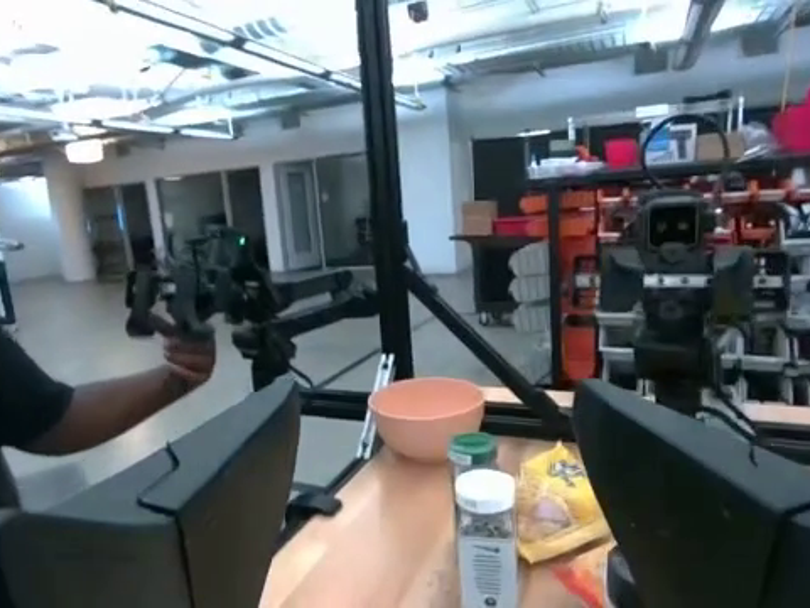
Q: Please determine the vector pointing from the gripper's fingertips to the white lid, with components in inches along the camera axes (x right, y down, z forward).
A: 2.6, 4.6, 12.0
Q: Tell me where the packet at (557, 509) is, measured from the fingertips: x, y, z in inches, camera axes x right, y down, z forward.
A: 5.7, 6.3, 14.6
